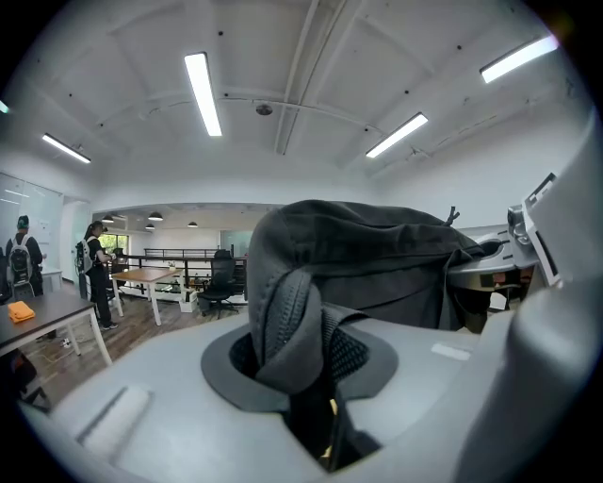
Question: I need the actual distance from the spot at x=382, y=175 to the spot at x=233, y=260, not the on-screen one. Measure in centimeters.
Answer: My estimate is 460.6 centimeters.

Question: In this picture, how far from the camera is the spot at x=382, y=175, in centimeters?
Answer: 371.8 centimeters, roughly.

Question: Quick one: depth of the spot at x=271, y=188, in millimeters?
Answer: The spot at x=271, y=188 sits about 3079 millimeters away.

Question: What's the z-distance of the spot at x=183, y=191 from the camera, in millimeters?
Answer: I'd say 2502 millimeters.

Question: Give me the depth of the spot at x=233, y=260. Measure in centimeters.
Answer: 258.1 centimeters.

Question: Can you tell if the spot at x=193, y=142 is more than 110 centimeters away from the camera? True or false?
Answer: true

